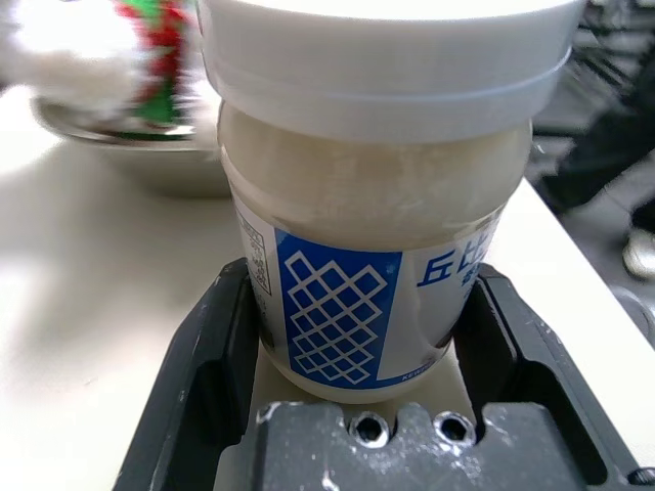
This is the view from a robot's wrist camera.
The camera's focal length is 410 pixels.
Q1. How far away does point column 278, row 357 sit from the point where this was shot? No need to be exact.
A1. 4 in.

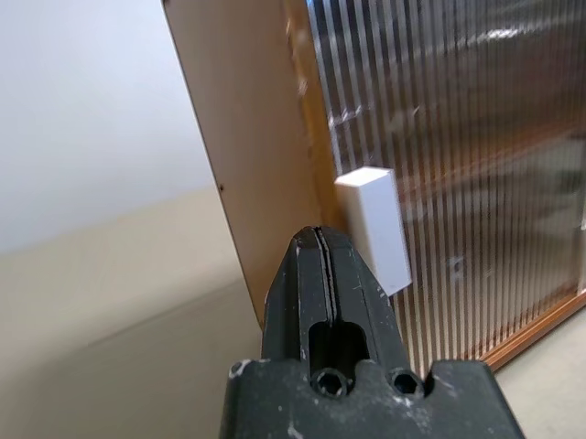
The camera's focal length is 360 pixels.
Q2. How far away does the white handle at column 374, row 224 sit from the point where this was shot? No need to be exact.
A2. 6 in.

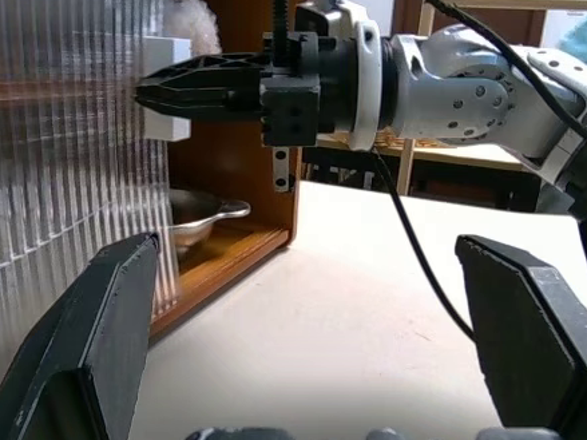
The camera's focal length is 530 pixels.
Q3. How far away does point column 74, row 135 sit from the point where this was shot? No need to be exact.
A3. 10 in.

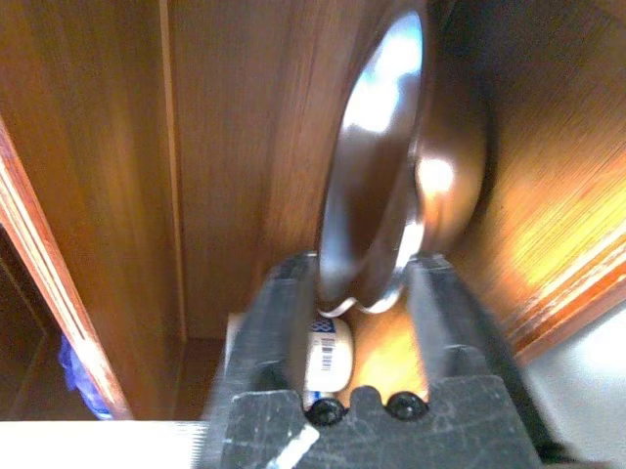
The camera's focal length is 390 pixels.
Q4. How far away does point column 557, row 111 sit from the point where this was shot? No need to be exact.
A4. 5 in.

